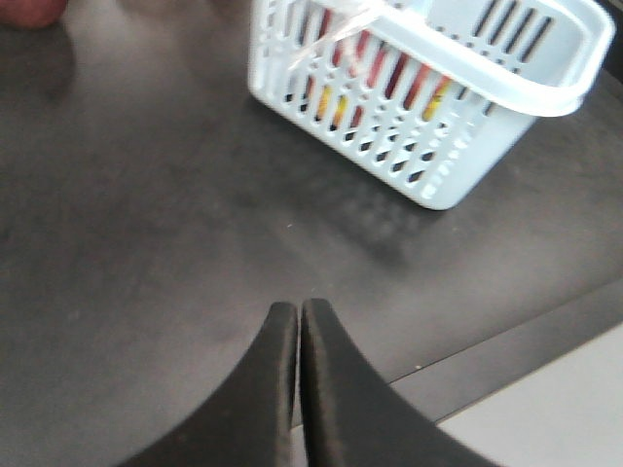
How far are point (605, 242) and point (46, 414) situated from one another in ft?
1.52

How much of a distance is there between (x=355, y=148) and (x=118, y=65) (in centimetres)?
23.1

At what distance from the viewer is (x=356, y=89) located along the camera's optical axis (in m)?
0.37

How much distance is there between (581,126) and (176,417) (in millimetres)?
535

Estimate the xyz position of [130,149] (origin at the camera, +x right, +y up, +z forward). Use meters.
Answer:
(-0.132, 0.053, 0.386)

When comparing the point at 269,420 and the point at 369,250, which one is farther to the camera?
the point at 369,250

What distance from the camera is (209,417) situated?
7.0cm

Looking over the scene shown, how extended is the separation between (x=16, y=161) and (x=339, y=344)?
1.123 ft

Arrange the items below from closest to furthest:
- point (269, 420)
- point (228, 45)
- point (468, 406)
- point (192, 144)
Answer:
point (269, 420)
point (468, 406)
point (192, 144)
point (228, 45)

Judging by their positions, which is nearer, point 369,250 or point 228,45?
point 369,250

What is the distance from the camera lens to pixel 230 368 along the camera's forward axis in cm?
29.6

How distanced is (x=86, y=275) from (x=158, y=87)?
0.20 meters

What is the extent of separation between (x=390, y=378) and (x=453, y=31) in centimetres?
33.4

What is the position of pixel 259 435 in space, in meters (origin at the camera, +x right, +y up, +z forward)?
(-0.005, -0.029, 0.065)

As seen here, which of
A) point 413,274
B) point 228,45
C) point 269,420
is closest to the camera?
point 269,420

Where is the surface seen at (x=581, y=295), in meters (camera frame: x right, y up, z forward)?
(0.229, -0.063, 0.391)

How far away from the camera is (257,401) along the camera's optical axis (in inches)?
2.92

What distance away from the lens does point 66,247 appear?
0.32 metres

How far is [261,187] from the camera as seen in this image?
393 millimetres

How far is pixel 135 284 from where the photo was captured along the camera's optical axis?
315mm

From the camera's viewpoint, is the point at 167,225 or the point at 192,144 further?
the point at 192,144

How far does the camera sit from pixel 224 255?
13.56 inches

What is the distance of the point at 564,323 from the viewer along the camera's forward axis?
1.178 feet
